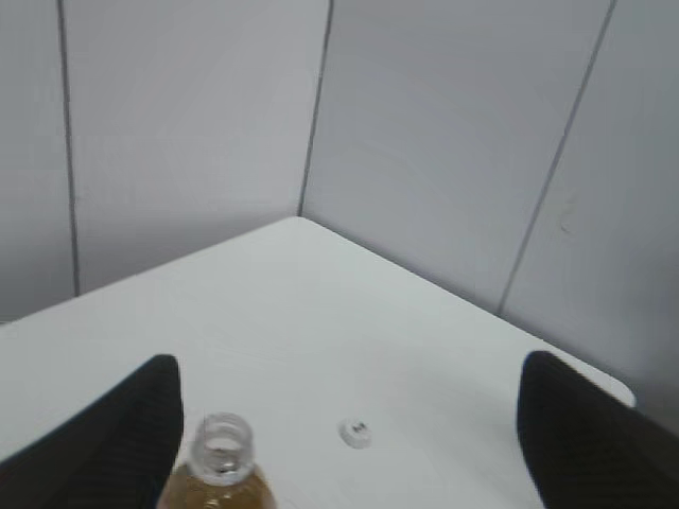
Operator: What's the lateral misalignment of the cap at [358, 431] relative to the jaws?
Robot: 0.5 inches right
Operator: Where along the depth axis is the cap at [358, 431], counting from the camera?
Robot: 20.6 inches
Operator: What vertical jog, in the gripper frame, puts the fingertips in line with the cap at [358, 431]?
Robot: 11.5 inches down
